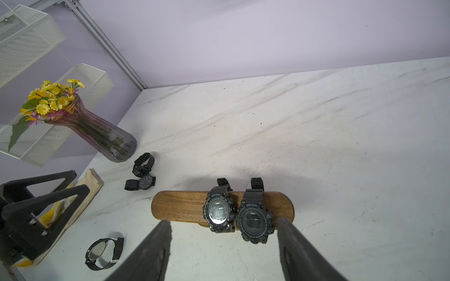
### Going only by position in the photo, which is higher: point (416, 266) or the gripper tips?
In the photo, the gripper tips appear higher than point (416, 266).

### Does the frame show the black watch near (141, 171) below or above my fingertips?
The black watch near (141, 171) appears above the fingertips in the frame.

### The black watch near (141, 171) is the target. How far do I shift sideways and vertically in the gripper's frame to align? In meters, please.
The gripper should go 0.237m to the left and 0.198m down.

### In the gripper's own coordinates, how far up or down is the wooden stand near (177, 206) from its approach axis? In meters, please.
Go 0.145m down.

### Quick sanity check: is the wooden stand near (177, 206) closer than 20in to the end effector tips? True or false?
True

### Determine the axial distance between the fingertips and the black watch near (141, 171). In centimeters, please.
Still 30.3cm.

